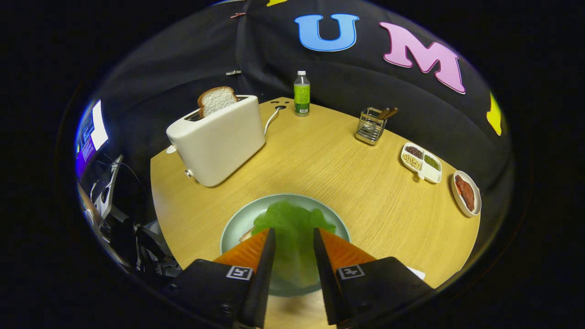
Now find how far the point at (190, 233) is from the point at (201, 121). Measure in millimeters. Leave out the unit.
241
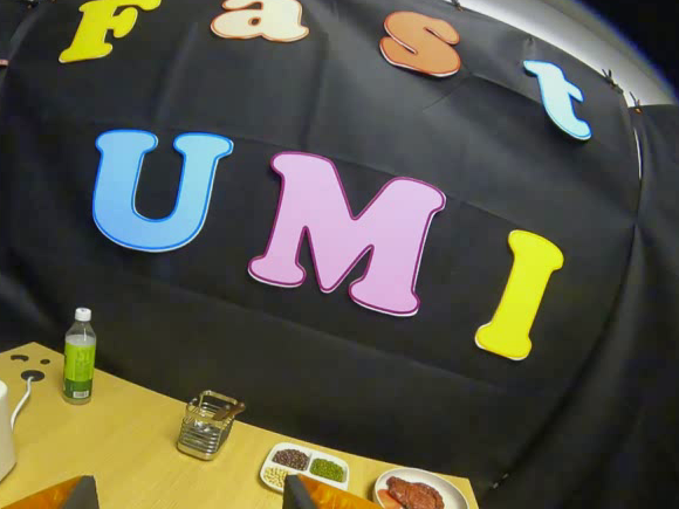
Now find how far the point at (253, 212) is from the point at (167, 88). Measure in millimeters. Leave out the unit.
409
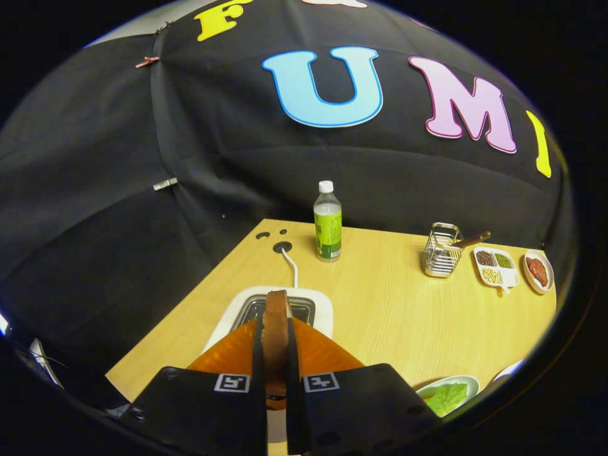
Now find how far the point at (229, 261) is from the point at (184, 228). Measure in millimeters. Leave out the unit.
393
